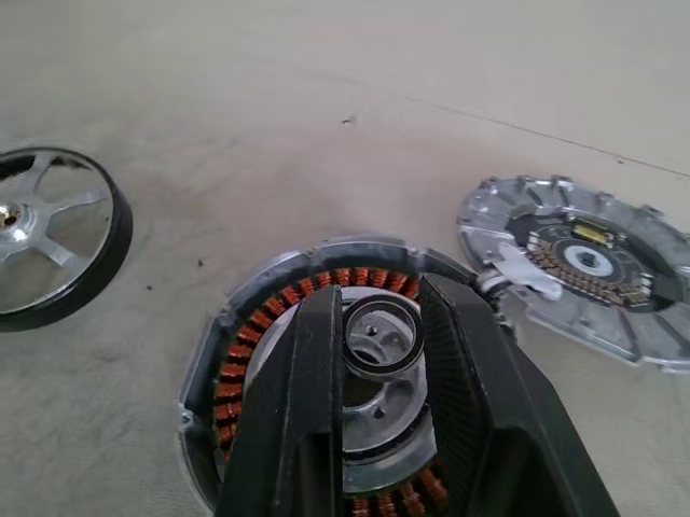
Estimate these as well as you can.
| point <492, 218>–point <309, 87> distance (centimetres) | 15.7 |
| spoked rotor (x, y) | <50, 236> |
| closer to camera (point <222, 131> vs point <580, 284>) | point <580, 284> |
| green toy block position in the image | not in this picture |
